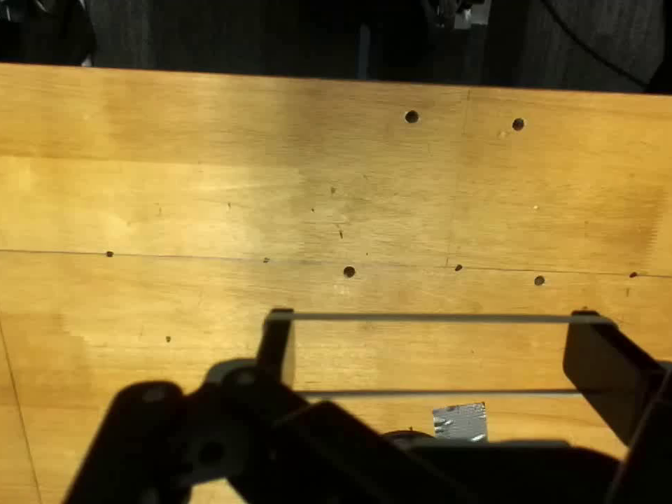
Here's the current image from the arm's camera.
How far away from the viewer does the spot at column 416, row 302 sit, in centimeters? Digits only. 43.1
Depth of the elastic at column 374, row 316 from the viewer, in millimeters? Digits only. 430
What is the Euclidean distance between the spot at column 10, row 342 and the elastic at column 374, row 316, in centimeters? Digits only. 31.4
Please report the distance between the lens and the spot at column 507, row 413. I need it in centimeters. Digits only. 47.9
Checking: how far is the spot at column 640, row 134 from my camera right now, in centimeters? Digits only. 38.1
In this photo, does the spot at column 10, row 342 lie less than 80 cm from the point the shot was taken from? yes
